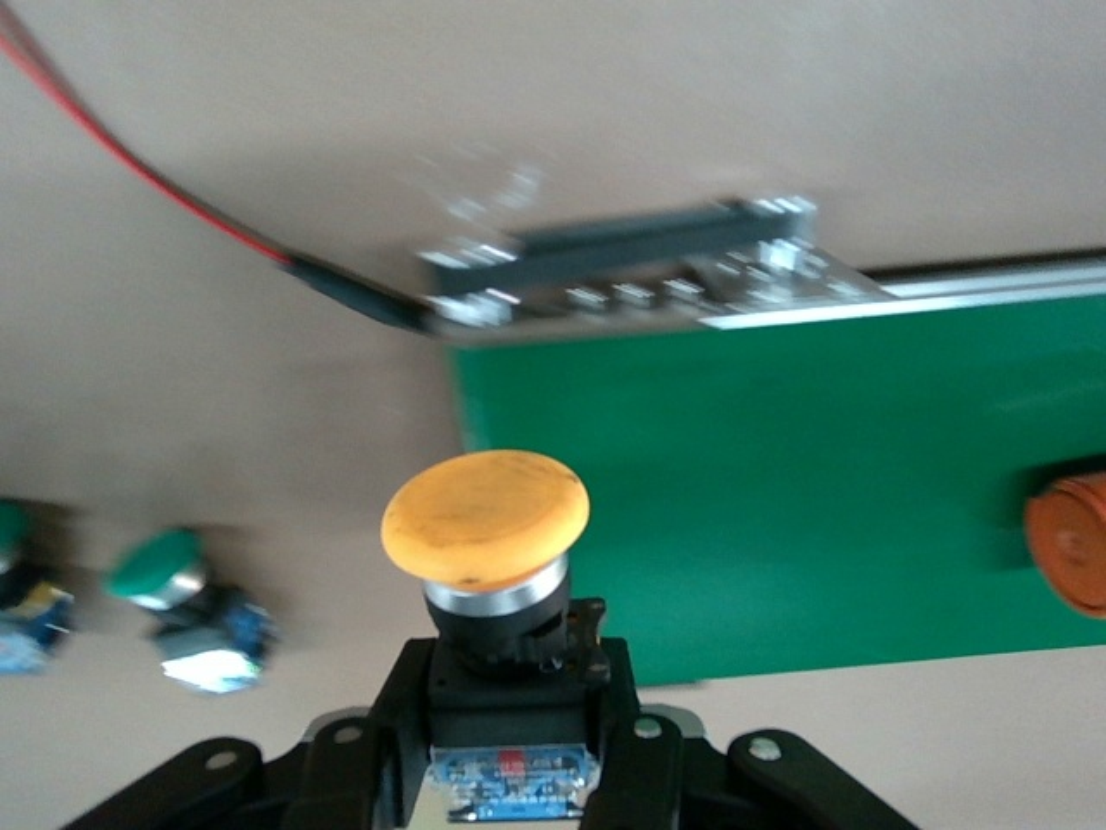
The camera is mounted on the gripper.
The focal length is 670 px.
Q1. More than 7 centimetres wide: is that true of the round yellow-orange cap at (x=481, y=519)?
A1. Nope.

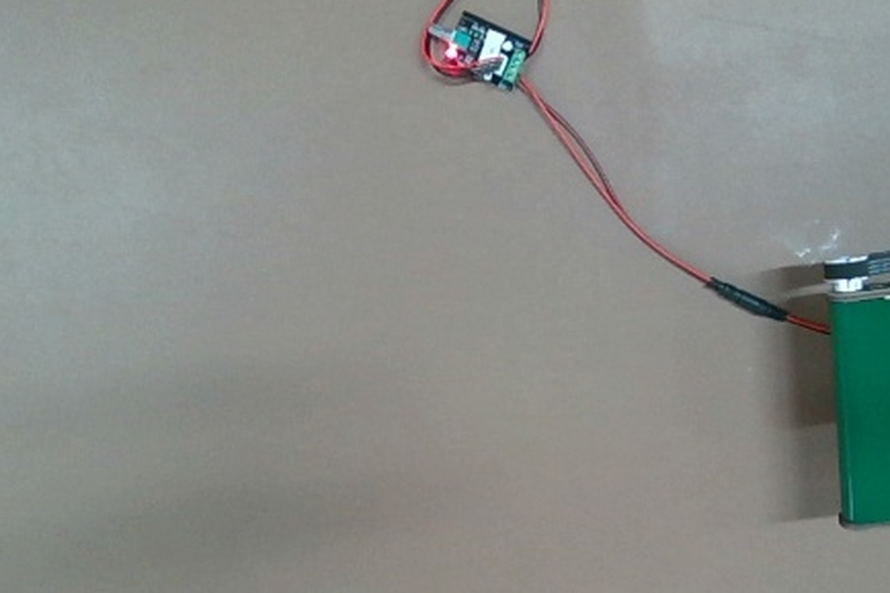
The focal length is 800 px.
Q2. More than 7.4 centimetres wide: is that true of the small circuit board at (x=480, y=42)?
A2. Nope.

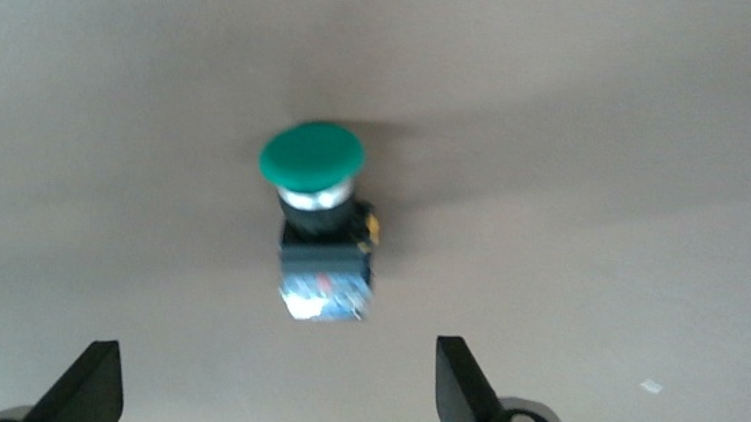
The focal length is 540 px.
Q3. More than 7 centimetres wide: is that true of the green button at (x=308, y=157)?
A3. Nope.

